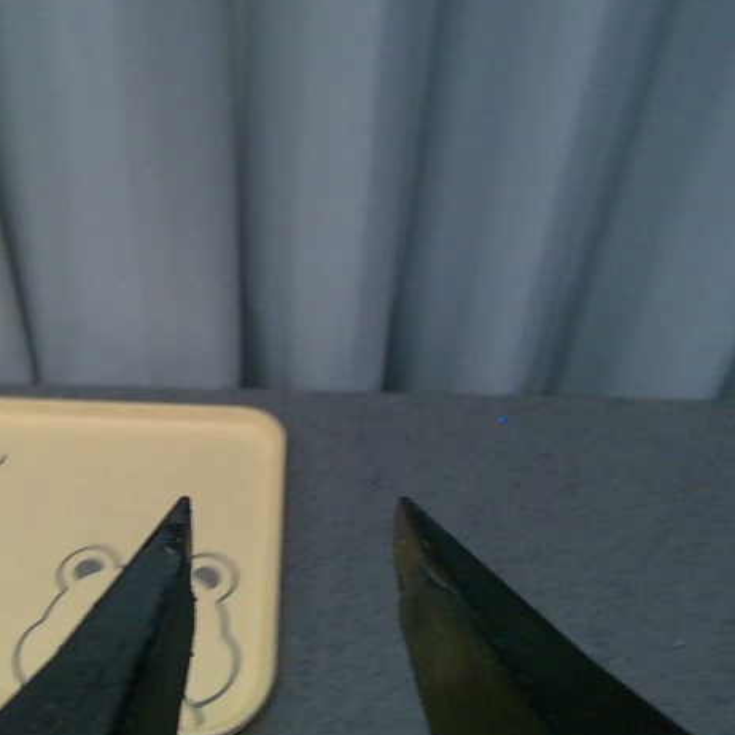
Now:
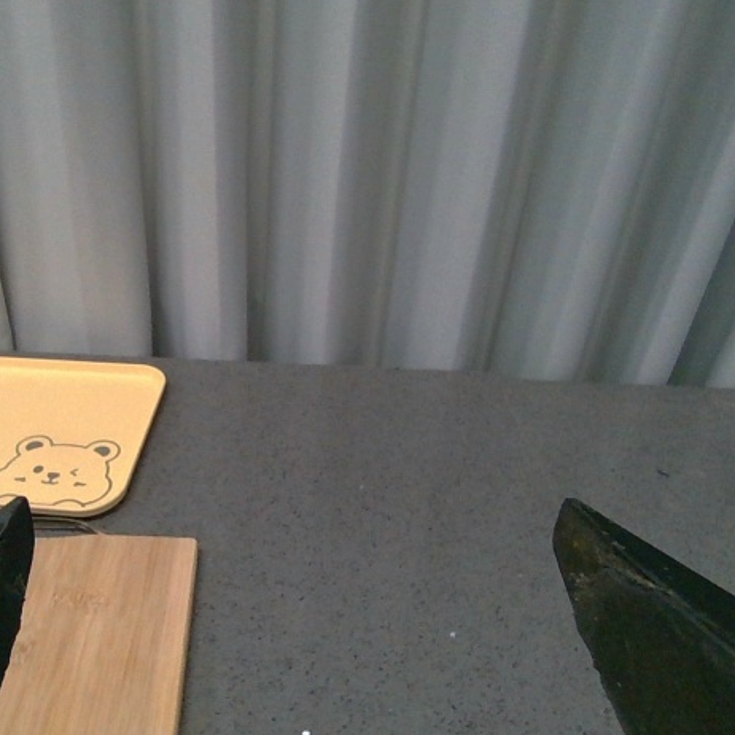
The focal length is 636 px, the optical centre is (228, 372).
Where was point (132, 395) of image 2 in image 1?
[237, 462]
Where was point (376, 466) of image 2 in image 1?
[691, 597]
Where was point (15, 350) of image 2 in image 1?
[37, 383]
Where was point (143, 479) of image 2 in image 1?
[291, 638]
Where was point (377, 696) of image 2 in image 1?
out of view
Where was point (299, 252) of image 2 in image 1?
[480, 226]
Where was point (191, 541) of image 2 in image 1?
out of view
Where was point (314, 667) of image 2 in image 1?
out of view
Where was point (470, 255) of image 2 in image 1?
out of view
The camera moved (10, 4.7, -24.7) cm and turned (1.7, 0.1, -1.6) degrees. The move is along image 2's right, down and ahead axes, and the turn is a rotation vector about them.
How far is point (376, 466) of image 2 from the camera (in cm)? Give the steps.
Same point in image 1: (691, 597)
Lens distortion: small
Corrected for the turn = (691, 597) rotated by (-1.7, -0.1, 1.6) degrees = (688, 631)
Shift in x = 688 - 376 = 312 px
Pixels from centre = 688 - 228 = 460 px
Depth = (focal length · move right - pixels from centre · move ahead) / shift = (636 · 10 - 460 · (-24.7)) / 312 = (6360 - (-11362)) / 312 = 17722 / 312 = 56.8 cm
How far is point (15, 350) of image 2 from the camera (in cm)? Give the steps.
Same point in image 1: (37, 383)
Lens distortion: small
Corrected for the turn = (37, 383) rotated by (-1.7, -0.1, 1.6) degrees = (35, 397)
Shift in y = 397 - 350 = 47 px
Pixels from centre = 397 - 372 = 25 px
Depth = (focal length · move down - pixels from centre · move ahead) / shift = (636 · 4.7 - 25 · (-24.7)) / 47 = (2989.2 - (-617.5)) / 47 = 3606.7 / 47 = 76.7 cm
